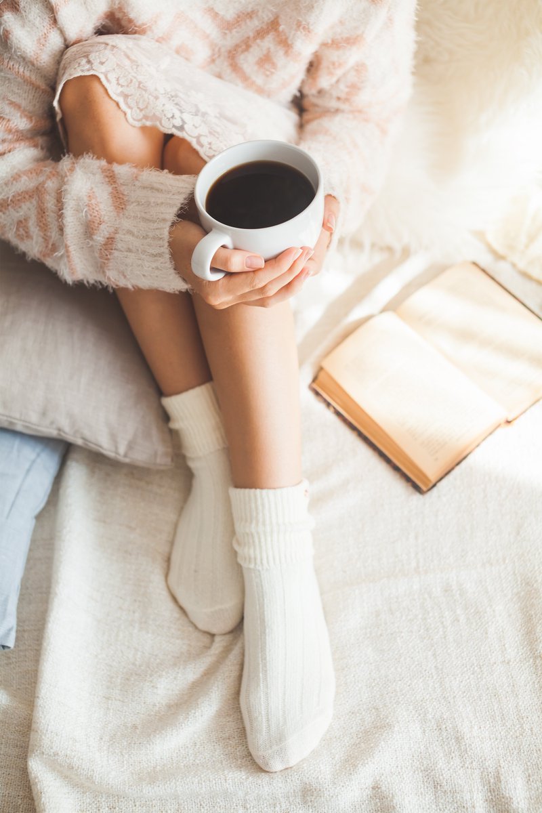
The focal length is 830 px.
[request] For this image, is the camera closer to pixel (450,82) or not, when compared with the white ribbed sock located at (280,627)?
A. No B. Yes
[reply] A
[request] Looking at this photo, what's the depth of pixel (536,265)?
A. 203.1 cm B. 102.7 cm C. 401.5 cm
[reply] B
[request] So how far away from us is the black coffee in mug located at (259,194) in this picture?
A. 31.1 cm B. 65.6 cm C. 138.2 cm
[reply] B
